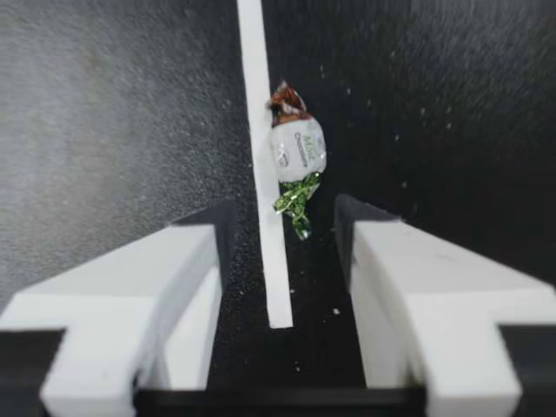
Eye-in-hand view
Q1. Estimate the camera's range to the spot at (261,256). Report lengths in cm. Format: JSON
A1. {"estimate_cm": 21.7}

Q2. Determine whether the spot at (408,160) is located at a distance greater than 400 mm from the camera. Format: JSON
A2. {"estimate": false}

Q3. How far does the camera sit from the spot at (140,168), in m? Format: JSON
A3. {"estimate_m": 0.217}

